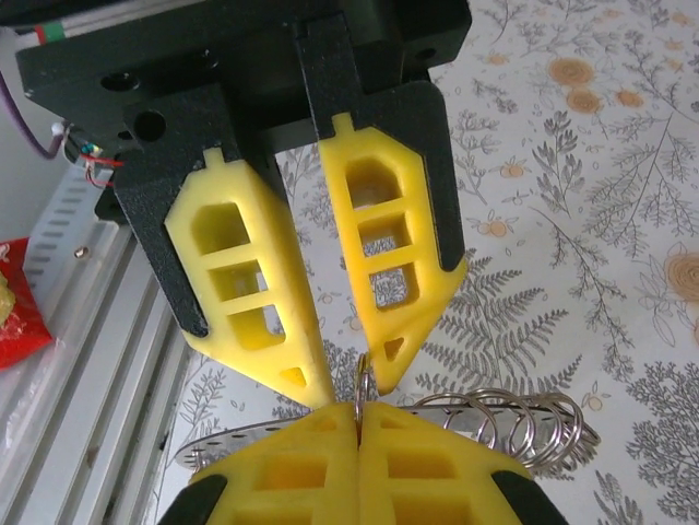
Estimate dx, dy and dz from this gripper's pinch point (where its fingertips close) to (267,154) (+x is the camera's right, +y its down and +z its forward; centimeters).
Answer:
(-2.6, -6.7, 3.2)

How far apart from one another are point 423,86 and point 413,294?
0.045 metres

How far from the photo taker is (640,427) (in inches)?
9.10

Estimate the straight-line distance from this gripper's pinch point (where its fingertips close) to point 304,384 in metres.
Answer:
0.017

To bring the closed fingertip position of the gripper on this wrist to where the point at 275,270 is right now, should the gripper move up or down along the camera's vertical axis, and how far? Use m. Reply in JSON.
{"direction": "up", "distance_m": 0.034}

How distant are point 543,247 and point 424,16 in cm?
22.6

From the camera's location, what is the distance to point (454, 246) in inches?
3.72

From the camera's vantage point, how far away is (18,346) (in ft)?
0.859

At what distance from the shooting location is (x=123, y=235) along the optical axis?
12.55 inches

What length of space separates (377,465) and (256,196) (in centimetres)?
5.6

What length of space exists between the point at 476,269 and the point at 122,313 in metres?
0.241

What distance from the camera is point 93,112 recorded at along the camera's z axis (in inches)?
3.51

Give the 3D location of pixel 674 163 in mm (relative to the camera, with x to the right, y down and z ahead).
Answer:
(247, -76, 324)

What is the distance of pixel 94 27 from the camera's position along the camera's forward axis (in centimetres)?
8.4

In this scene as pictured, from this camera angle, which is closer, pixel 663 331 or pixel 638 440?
pixel 638 440

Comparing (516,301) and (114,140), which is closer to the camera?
(114,140)

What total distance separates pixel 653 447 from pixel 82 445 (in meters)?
0.318

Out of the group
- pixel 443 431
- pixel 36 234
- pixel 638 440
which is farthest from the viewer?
pixel 36 234

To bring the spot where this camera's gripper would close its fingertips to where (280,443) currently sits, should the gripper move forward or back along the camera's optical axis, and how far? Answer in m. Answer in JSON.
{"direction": "back", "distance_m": 0.020}

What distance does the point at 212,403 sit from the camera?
252 millimetres

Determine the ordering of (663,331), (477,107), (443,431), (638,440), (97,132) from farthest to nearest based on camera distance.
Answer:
(477,107), (663,331), (638,440), (97,132), (443,431)

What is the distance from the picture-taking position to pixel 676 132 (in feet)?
1.113

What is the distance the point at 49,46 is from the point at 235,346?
0.070 metres

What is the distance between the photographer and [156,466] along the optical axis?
238mm

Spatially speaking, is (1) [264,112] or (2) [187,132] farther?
(1) [264,112]

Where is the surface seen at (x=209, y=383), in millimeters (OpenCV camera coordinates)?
(-87, 74, 259)

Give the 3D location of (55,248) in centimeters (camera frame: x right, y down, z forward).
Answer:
(-22.3, -1.0, 31.6)
